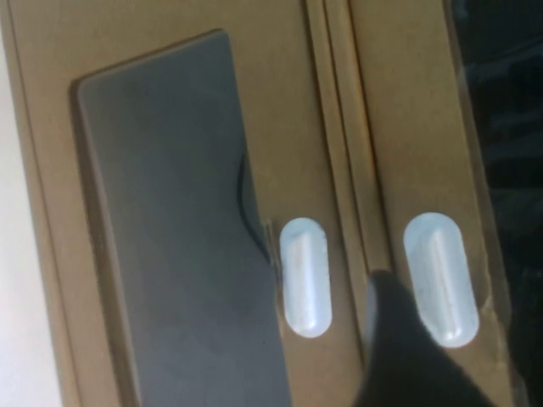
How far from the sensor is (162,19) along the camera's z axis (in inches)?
7.27

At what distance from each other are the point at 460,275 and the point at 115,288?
0.130 metres

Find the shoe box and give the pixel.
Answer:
[339,101]

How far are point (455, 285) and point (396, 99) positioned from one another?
0.189 feet

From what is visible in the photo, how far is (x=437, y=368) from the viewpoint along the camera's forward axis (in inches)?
2.92

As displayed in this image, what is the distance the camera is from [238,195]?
0.600ft

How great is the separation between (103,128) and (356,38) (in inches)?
4.06

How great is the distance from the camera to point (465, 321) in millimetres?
145

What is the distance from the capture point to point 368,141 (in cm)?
15.9

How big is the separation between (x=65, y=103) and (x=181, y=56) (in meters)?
0.055

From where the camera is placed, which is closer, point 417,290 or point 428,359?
point 428,359

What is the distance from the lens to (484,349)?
0.148 metres

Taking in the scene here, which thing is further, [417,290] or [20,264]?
[20,264]

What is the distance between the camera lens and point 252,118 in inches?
6.84

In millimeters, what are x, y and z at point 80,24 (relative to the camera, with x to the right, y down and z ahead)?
(-70, -71, 198)

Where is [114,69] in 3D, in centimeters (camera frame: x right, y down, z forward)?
(-5.7, -5.3, 19.6)

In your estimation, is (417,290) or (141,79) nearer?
(417,290)

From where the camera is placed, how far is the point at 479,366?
14.9cm
